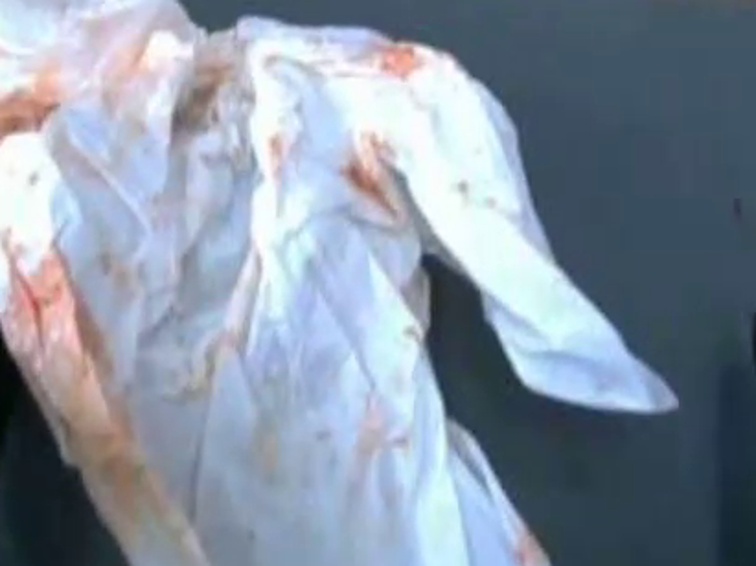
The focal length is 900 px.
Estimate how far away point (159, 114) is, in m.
0.111
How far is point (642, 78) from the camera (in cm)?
15.2
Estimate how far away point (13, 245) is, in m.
0.102
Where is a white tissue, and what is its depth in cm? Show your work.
Pixel: (206, 210)
Opposite edges: (66, 455), (534, 214)
Apparent size = √((534 − 66)² + (455 − 214)²) = 526 px
Actual size ≈ 6.1 cm
Distance from the camera = focal length × actual size / apparent size = 900 × 6.1 / 526 = 10.4 cm
